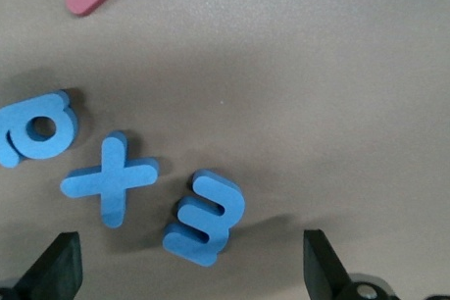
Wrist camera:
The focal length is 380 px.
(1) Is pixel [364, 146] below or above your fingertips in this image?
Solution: In the image, pixel [364, 146] is above the fingertips.
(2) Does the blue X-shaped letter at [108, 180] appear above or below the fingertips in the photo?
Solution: In the photo, the blue X-shaped letter at [108, 180] is above the fingertips.
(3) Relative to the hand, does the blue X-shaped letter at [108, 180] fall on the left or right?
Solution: Left, no doubt.
